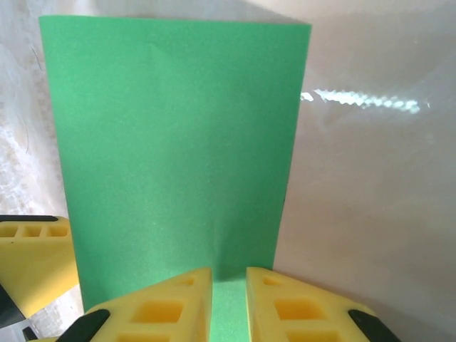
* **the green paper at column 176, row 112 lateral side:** Left
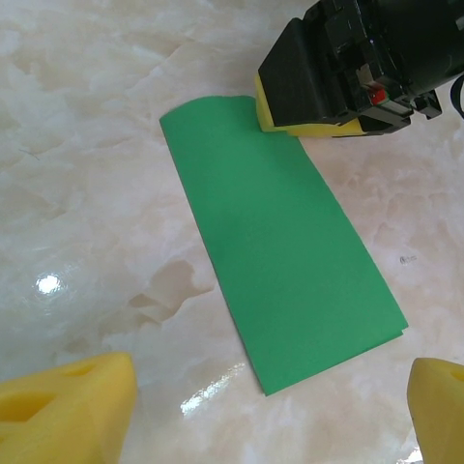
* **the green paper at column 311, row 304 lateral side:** Right
